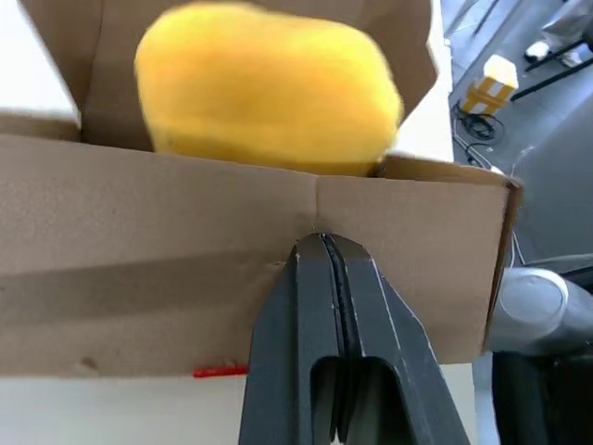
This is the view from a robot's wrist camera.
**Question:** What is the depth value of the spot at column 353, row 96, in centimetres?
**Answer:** About 10.5 cm.

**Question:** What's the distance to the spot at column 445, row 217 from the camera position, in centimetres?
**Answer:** About 10.3 cm.

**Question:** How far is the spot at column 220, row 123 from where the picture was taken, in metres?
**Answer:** About 0.106 m.

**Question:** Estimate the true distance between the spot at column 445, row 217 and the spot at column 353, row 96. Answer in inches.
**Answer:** About 1.7 in.

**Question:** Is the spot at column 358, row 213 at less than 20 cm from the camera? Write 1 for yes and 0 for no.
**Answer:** 1

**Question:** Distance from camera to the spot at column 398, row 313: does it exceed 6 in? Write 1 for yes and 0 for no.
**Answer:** 0

